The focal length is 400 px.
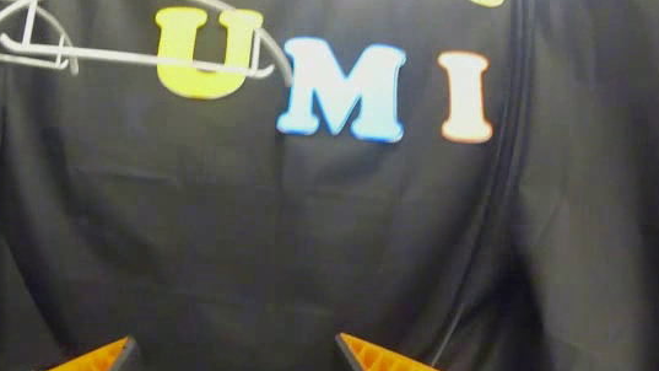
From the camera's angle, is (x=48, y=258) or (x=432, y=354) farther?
(x=432, y=354)

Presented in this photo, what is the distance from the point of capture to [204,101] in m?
1.003

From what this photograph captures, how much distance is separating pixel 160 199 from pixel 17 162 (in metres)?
0.475

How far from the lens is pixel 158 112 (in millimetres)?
982

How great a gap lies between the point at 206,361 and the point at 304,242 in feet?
1.688

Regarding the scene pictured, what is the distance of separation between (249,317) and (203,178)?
466 mm

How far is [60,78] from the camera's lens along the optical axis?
3.018 ft

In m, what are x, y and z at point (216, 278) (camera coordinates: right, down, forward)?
(-0.300, 0.293, 1.025)

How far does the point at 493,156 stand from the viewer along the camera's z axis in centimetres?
110.0

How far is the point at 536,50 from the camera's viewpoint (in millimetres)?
1048

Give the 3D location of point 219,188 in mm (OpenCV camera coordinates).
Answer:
(-291, 11, 1016)

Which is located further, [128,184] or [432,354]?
[432,354]

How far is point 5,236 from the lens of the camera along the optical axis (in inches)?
35.88

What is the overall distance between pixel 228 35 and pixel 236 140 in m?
0.356

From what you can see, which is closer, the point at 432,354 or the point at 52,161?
the point at 52,161

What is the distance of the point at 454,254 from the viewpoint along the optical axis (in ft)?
3.784

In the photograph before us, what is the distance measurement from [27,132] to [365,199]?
1014mm

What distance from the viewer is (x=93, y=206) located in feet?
3.120

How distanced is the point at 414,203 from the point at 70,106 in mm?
1034

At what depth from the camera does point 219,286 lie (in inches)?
40.46

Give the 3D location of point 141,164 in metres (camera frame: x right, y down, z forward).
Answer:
(-0.504, -0.063, 0.976)
